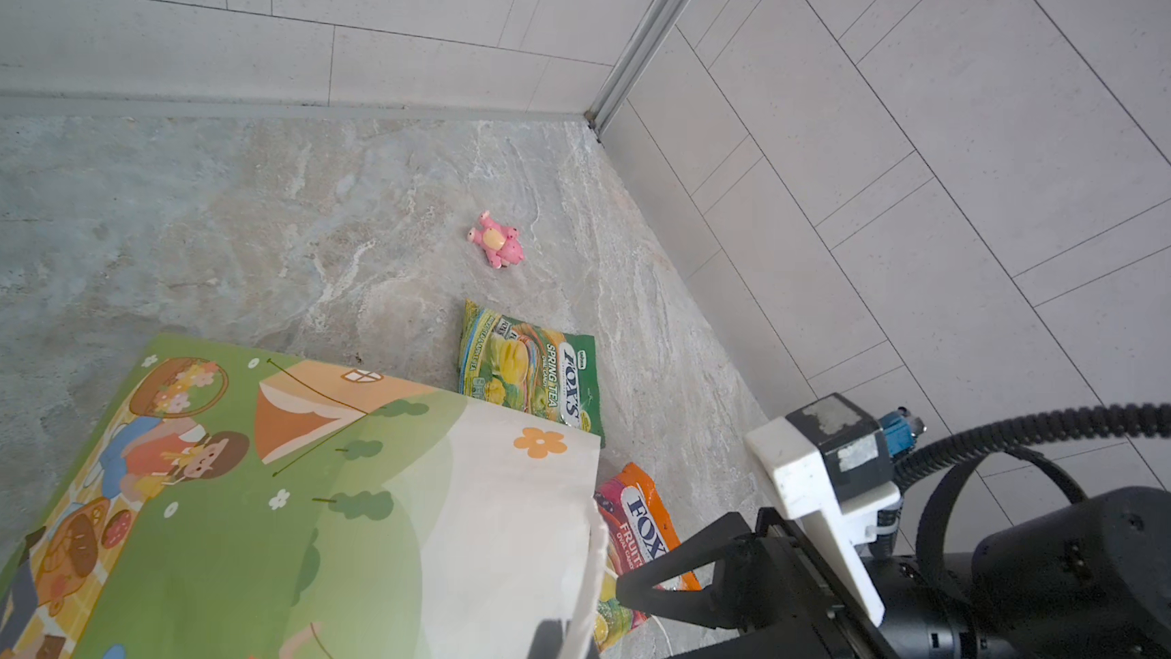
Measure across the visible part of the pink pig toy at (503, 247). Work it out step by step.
Actual span ≈ 6.7 cm
Edges: (479, 219), (518, 263)
Span in the image = sqrt((518 - 479)^2 + (263 - 219)^2) = 59 px
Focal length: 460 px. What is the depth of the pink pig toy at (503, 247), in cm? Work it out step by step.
Distance = focal length * actual span / span in the image = 460 * 6.7 / 59 = 52.2 cm
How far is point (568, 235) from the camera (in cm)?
62.4
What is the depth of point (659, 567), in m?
0.253
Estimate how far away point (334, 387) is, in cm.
21.3
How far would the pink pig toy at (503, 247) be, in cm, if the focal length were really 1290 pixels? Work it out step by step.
Distance = focal length * actual span / span in the image = 1290 * 6.7 / 59 = 146.5 cm
